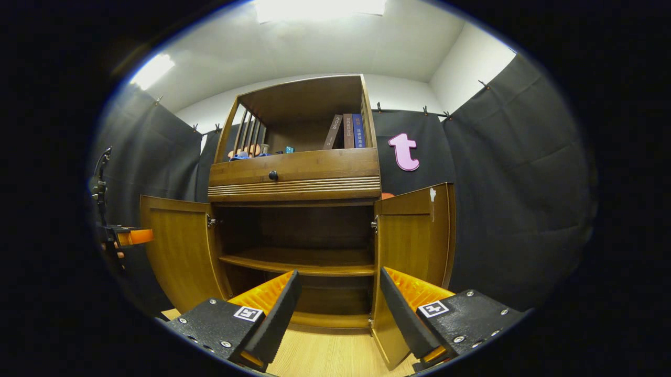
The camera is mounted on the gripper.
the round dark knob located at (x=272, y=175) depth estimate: 16.9 in
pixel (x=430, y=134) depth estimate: 41.3 in
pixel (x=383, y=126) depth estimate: 42.5 in
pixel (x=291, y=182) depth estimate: 17.4 in
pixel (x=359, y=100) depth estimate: 29.5 in
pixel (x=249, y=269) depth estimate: 25.5 in
